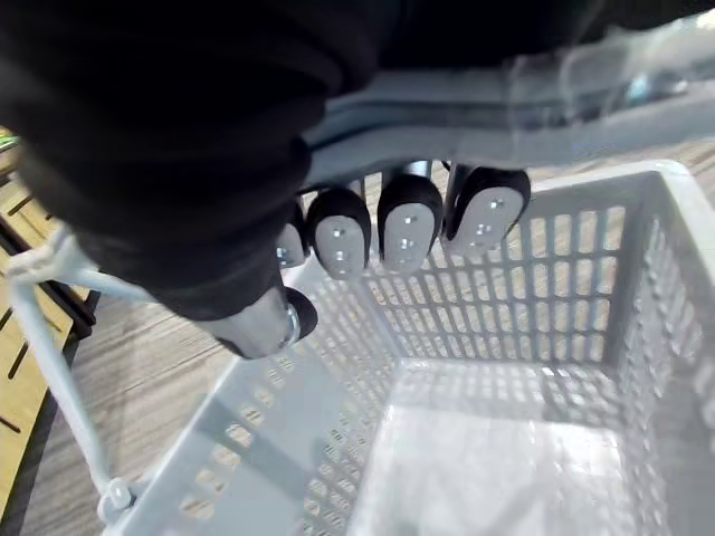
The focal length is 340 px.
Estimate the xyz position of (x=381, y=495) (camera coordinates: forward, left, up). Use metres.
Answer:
(0.314, -0.030, -0.199)

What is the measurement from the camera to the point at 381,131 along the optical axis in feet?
0.229

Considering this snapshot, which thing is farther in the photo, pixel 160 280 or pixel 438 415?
pixel 438 415

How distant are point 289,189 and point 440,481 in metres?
0.327

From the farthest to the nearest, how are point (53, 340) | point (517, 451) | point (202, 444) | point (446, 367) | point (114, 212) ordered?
point (446, 367) > point (517, 451) > point (53, 340) > point (202, 444) > point (114, 212)

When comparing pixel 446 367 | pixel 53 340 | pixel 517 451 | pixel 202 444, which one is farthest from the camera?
pixel 446 367

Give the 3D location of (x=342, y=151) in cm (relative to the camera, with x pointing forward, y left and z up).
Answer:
(7.5, 0.1, 2.9)

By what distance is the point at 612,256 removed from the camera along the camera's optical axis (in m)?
0.221

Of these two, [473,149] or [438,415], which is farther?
[438,415]

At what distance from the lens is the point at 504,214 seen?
0.094 m

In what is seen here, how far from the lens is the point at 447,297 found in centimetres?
32.5

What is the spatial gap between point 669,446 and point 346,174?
0.209 m

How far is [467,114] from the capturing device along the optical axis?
6.3 centimetres

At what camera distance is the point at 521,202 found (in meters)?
0.090

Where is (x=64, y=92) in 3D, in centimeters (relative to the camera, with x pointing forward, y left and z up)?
(4.2, 3.6, 2.4)

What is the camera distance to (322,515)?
271mm

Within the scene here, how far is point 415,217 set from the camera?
95mm

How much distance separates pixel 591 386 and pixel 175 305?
345 millimetres

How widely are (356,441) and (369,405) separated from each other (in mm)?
35

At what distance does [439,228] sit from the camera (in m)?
0.100

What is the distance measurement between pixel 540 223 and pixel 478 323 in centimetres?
12.6

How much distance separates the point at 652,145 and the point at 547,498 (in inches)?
12.13

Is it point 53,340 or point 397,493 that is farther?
point 397,493
